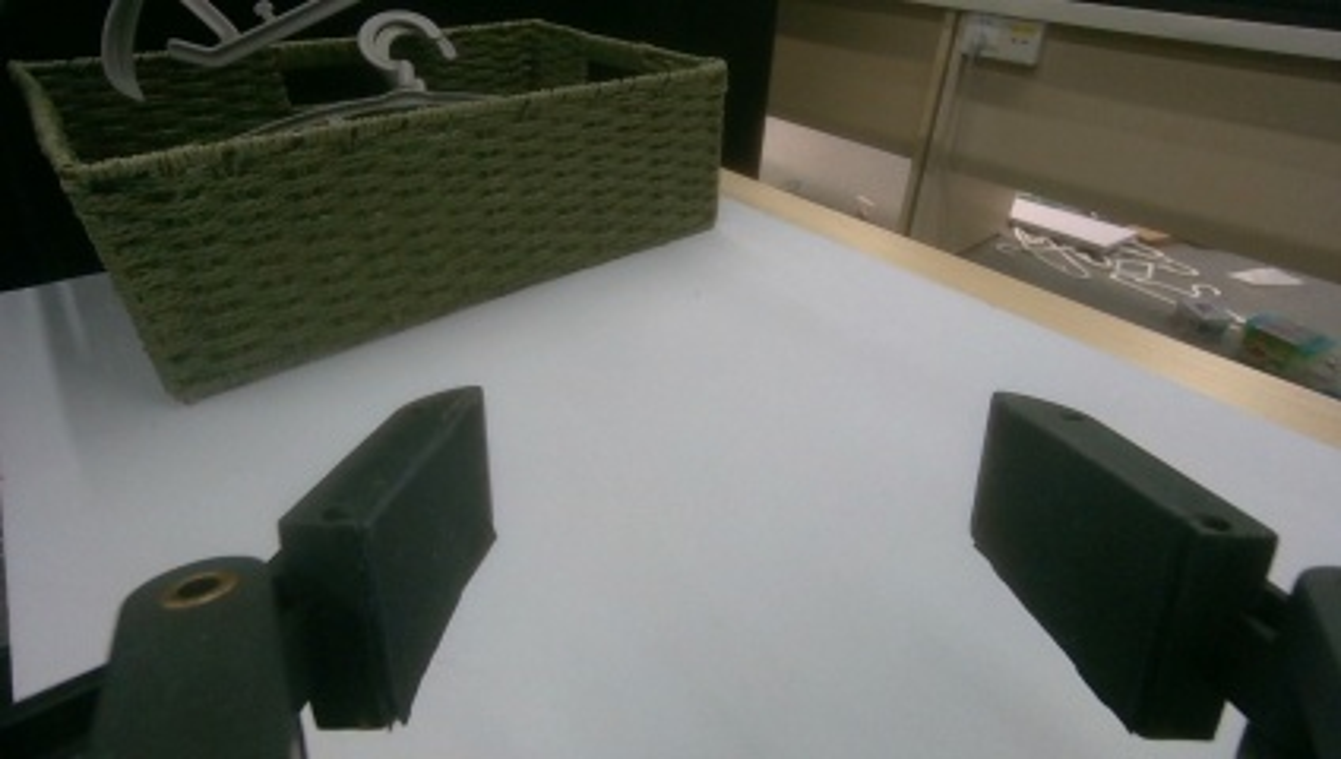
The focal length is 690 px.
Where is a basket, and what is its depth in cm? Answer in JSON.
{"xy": [393, 175], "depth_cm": 36.4}
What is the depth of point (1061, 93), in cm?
149.5
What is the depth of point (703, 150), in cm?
50.1
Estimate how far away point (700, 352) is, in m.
0.396
